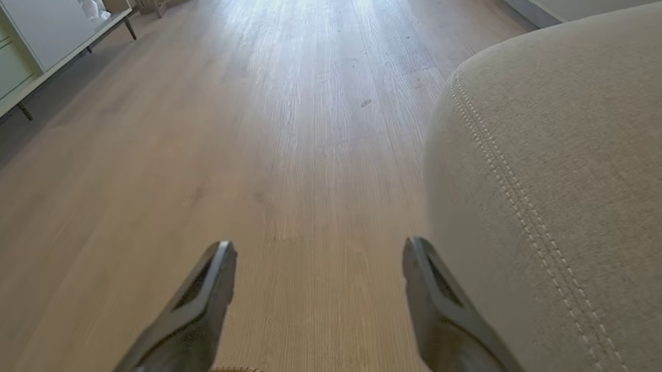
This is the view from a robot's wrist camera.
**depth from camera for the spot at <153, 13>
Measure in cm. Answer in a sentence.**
The z-distance from the camera to the spot at <153, 13> is 290.2 cm.

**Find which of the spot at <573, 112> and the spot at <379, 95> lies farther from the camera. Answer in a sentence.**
Out of the spot at <573, 112> and the spot at <379, 95>, the one further from the camera is the spot at <379, 95>.

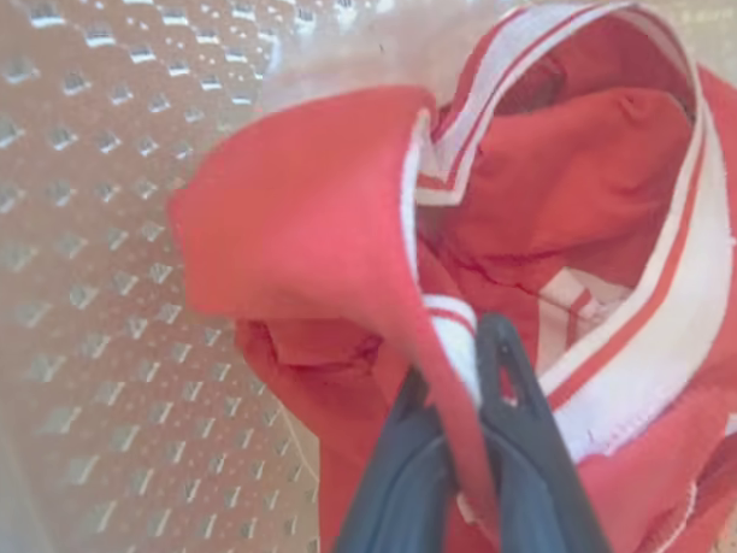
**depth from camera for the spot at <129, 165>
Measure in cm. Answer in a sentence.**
The z-distance from the camera to the spot at <129, 165> is 18.0 cm.

